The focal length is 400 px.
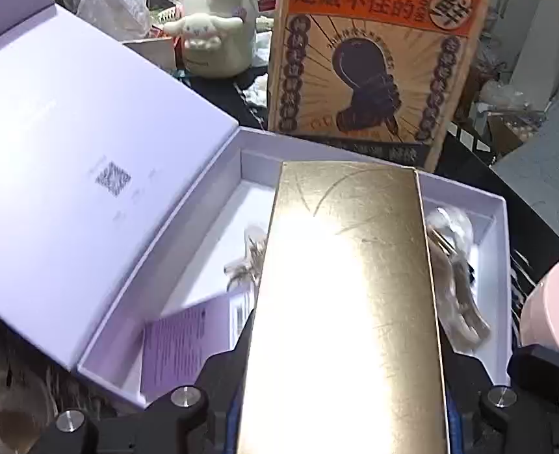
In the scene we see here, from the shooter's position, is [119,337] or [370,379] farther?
[119,337]

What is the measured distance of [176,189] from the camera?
0.845 feet

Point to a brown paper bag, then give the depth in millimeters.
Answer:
(381, 37), 257 millimeters

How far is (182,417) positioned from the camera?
0.244 ft

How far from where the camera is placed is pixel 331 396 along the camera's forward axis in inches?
3.03

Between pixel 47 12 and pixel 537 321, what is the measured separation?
0.40 metres

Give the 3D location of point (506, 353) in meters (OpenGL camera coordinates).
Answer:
(0.125, -0.073, -0.190)

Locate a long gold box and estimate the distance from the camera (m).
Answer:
(343, 330), 0.087 m

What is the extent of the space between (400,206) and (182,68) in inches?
17.99

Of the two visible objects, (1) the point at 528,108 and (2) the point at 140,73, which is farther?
(1) the point at 528,108

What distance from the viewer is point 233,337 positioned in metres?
0.20

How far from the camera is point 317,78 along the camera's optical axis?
28.2cm

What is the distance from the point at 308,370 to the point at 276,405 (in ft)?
0.03

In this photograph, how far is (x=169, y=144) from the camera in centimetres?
27.3

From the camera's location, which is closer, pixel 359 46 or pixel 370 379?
pixel 370 379

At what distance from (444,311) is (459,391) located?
0.16 m

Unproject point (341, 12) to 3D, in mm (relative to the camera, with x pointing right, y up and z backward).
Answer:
(39, 148, -244)

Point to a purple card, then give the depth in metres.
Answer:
(184, 343), 0.214 metres

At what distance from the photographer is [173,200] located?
0.832 ft

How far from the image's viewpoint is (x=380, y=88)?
0.28 meters

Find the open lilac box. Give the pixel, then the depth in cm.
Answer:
(500, 271), 24.0 cm
